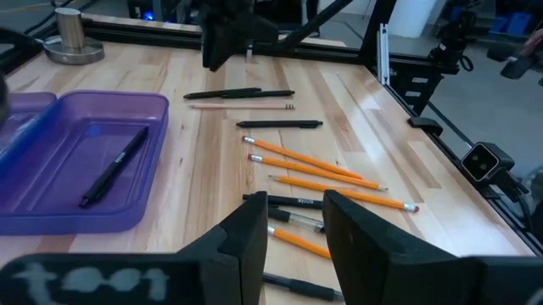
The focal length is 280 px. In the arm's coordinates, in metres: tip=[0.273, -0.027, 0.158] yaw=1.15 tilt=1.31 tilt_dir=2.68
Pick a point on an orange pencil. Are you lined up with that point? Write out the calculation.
Orange pencil: at (277, 149)
Spot straight below the gripper: below the image
Gap right in the image ~ 0.014 m
Gap up in the image ~ 0.245 m
Image right, in the arm's axes = (cos(yaw), sin(yaw)) = (cos(1.15), sin(1.15)) = (0.408, 0.913)
Image up, in the arm's axes = (-sin(yaw), cos(yaw)) = (-0.913, 0.408)
Move = gap right * image right + gap up * image up = 0.014 * (0.408, 0.913) + 0.245 * (-0.913, 0.408) = (-0.218, 0.113) m
New position = tip + move = (0.273, -0.027) + (-0.218, 0.113) = (0.055, 0.086) m
Distance to move = sqrt((-0.218)**2 + 0.113**2) = 0.246 m
Lined up (within 0.02 m)? 0.246 >= 0.02, so no
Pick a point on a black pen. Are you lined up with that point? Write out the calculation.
Black pen: at (100, 186)
Spot straight below the gripper: below the image
Gap right in the image ~ -0.174 m
Gap up in the image ~ 0.135 m
Image right, in the arm's axes = (cos(yaw), sin(yaw)) = (cos(1.15), sin(1.15)) = (0.408, 0.913)
Image up, in the arm's axes = (-sin(yaw), cos(yaw)) = (-0.913, 0.408)
Move = gap right * image right + gap up * image up = -0.174 * (0.408, 0.913) + 0.135 * (-0.913, 0.408) = (-0.194, -0.104) m
New position = tip + move = (0.273, -0.027) + (-0.194, -0.104) = (0.079, -0.131) m
Distance to move = sqrt((-0.194)**2 + (-0.104)**2) = 0.220 m
Lined up (within 0.02 m)? 0.220 >= 0.02, so no
